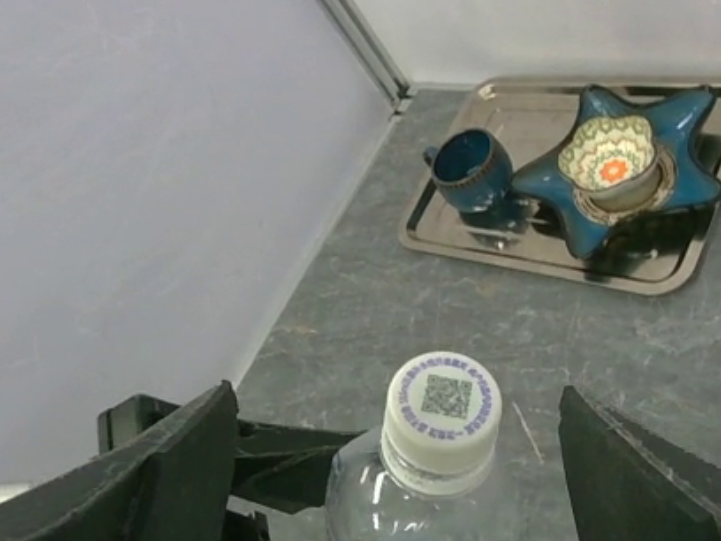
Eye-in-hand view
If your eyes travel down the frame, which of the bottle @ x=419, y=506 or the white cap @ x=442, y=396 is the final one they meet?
the bottle
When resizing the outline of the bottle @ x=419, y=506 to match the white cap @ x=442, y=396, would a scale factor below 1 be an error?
no
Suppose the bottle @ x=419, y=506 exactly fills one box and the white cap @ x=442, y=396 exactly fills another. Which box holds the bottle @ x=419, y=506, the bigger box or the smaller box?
the bigger box
